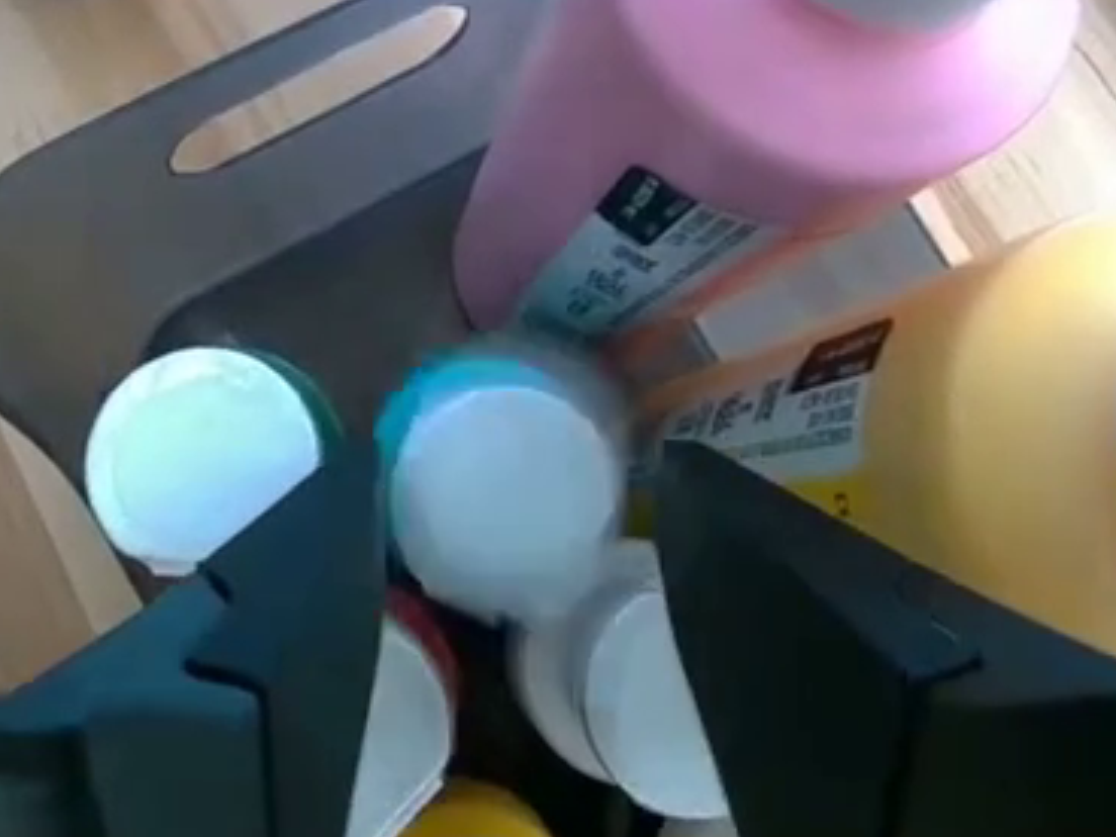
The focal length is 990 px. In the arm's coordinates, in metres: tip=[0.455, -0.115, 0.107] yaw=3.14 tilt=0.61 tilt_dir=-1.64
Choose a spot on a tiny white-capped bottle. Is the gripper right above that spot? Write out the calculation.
Tiny white-capped bottle: pixel (507, 474)
Going straight down, the gripper lands at: (529, 476)
Offset right in the picture ≈ -0.002 m
Offset up in the picture ≈ 0.001 m
Picture right, in the arm's axes = (cos(yaw), sin(yaw)) = (cos(3.14), sin(3.14)) = (-1.000, 0.002)
Picture up, in the arm's axes = (-sin(yaw), cos(yaw)) = (-0.002, -1.000)
Move = offset right × picture right + offset up × picture up = -0.002 × (-1.000, 0.002) + 0.001 × (-0.002, -1.000) = (0.002, -0.001) m
Target = tip + move = (0.455, -0.115) + (0.002, -0.001) = (0.457, -0.116) m
Length of the move = √(0.002² + (-0.001)²) = 0.002 m
Lined up (within 0.02 m)? 0.002 < 0.02, so yes
